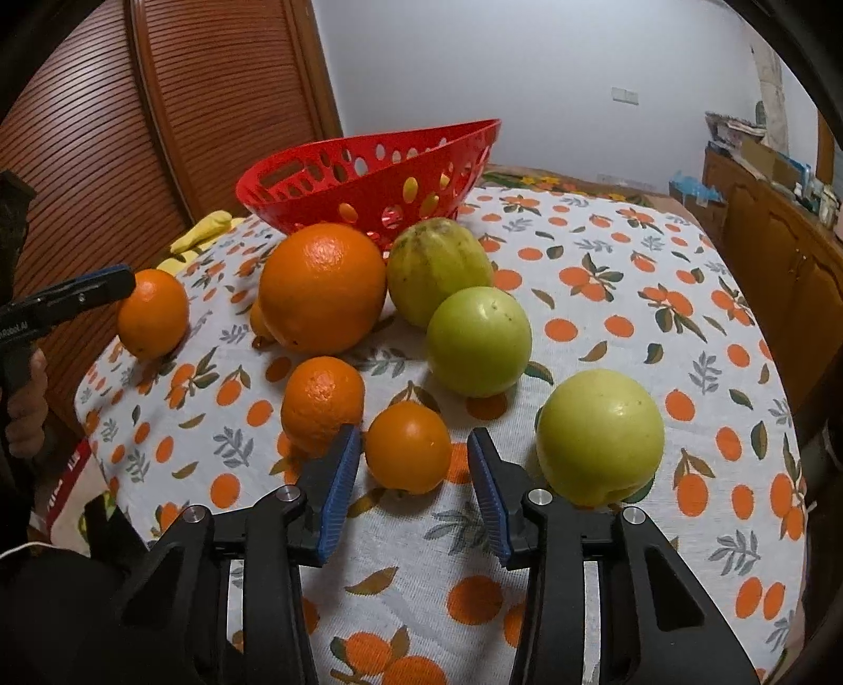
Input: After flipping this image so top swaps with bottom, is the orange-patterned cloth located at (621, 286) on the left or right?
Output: right
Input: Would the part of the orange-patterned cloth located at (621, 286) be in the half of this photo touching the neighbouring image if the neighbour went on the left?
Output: no
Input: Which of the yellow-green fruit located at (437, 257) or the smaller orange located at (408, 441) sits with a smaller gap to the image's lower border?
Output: the smaller orange
